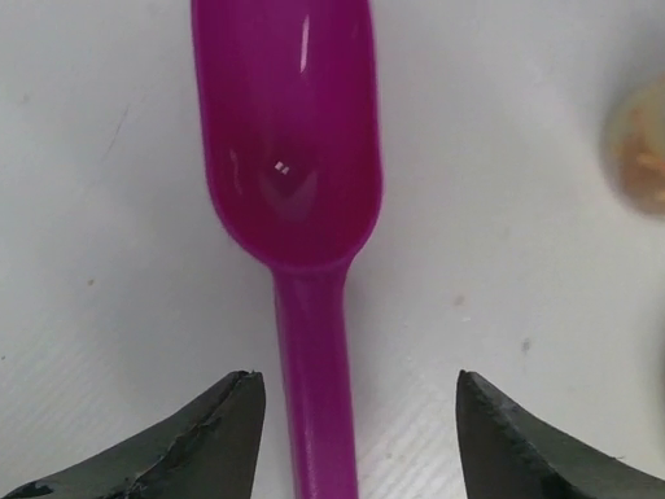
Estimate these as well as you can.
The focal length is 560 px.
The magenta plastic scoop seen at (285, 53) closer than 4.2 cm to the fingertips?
no
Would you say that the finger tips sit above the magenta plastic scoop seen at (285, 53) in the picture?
no
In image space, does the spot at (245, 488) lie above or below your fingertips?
below
